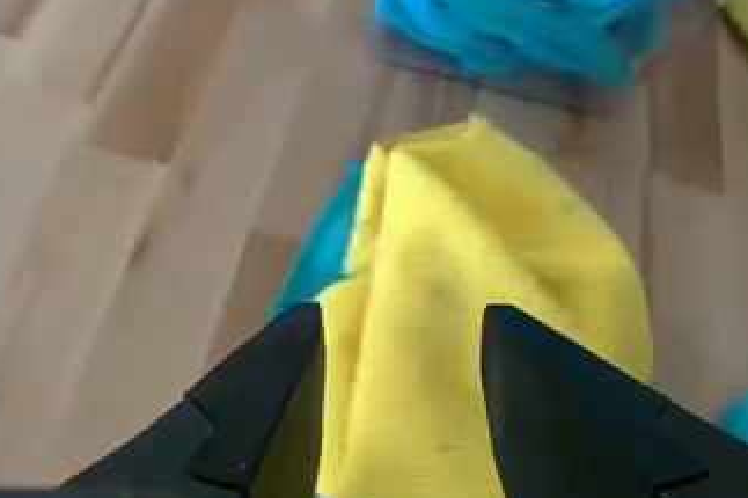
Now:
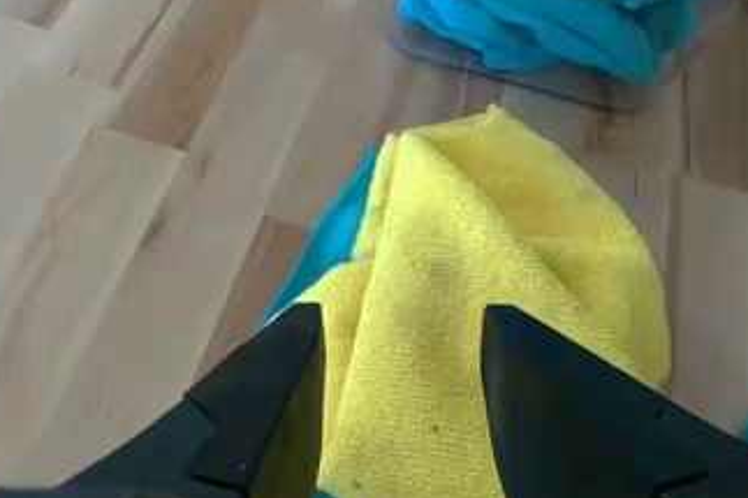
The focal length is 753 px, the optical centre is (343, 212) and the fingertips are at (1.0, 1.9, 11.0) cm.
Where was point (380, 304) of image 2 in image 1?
[382, 325]
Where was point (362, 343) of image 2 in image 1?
[366, 365]
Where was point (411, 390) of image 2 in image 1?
[416, 411]
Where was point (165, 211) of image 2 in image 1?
[152, 228]
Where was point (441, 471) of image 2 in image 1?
[447, 486]
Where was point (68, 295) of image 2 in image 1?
[60, 316]
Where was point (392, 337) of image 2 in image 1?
[395, 358]
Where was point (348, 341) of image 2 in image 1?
[351, 361]
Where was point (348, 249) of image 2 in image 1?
[340, 262]
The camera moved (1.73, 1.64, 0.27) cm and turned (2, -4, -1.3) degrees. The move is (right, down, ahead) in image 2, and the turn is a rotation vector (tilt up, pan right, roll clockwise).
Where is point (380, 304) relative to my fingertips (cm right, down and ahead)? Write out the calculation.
Same point in image 1: (382, 325)
Lens distortion: small
Corrected for the turn = (382, 325) rotated by (-2, 4, 1.3) degrees = (432, 354)
Shift in x = 432 - 380 = 52 px
Pixels from centre = 432 - 343 = 89 px
Depth = (focal length * move right - pixels from centre * move ahead) / shift = (753 * 1.73 - 89 * 0.27) / 52 = (1302.69 - 24.03) / 52 = 1278.66 / 52 = 24.6 cm
Right of the camera = (x - centre x) * depth / focal length = (380 - 343) * 24.6 / 753 = 1.2 cm
Down from the camera = (y - centre y) * depth / focal length = (304 - 212) * 24.6 / 753 = 3.0 cm
Offset = (right, down, depth) - fingertips = (1.2, 3.0, 24.6) - (1.0, 1.9, 11.0) = (0.2, 1.1, 13.6) cm
Between the fingers? no
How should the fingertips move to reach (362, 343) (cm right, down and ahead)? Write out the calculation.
Same point in image 1: (366, 365)
Lens distortion: small
Corrected for the turn = (366, 365) rotated by (-2, 4, 1.3) degrees = (415, 394)
Shift in x = 415 - 362 = 53 px
Pixels from centre = 415 - 343 = 72 px
Depth = (focal length * move right - pixels from centre * move ahead) / shift = (753 * 1.73 - 72 * 0.27) / 53 = (1302.69 - 19.44) / 53 = 1283.25 / 53 = 24.2 cm
Right of the camera = (x - centre x) * depth / focal length = (362 - 343) * 24.2 / 753 = 0.6 cm
Down from the camera = (y - centre y) * depth / focal length = (343 - 212) * 24.2 / 753 = 4.2 cm
Offset = (right, down, depth) - fingertips = (0.6, 4.2, 24.2) - (1.0, 1.9, 11.0) = (-0.4, 2.3, 13.2) cm
Between the fingers? no
